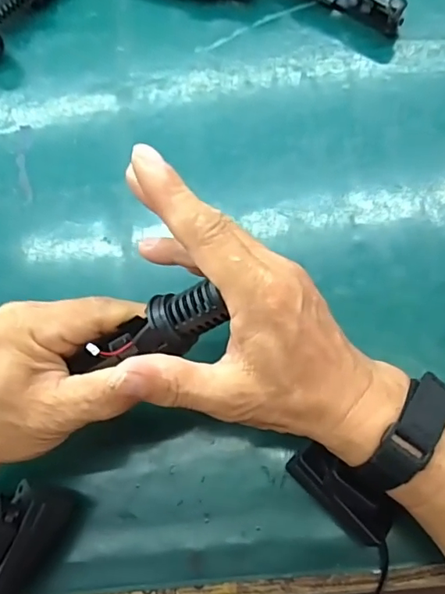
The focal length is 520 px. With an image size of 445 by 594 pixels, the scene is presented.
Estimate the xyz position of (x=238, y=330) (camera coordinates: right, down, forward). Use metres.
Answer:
(0.008, 0.017, 0.248)

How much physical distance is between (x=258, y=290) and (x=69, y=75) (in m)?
0.296

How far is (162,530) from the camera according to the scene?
32.6 centimetres

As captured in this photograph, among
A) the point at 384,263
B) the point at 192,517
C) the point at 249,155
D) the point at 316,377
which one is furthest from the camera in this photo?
the point at 249,155

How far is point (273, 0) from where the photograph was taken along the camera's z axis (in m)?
0.441

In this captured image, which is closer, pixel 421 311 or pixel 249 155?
pixel 421 311

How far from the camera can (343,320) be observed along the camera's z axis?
35.9 centimetres

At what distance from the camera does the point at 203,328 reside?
0.258 m

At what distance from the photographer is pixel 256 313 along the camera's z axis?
24.2 centimetres

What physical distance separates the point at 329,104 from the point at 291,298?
22.0 cm

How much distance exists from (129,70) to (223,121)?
8.4 cm

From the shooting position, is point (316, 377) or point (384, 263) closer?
point (316, 377)

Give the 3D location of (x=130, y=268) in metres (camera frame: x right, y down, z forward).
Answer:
(-0.063, -0.018, 0.381)

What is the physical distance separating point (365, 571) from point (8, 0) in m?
0.482

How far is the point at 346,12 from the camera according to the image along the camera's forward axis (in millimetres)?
438

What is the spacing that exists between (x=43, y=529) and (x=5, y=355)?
0.117 meters

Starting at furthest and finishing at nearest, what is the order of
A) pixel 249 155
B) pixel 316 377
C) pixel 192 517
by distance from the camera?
pixel 249 155 → pixel 192 517 → pixel 316 377

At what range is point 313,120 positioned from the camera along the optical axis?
15.94 inches

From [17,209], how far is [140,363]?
0.732 feet

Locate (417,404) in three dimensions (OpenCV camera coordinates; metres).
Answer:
(0.102, 0.056, 0.260)

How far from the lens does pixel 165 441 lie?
1.137 ft

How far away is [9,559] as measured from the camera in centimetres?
29.6

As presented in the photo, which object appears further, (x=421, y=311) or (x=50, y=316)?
(x=421, y=311)
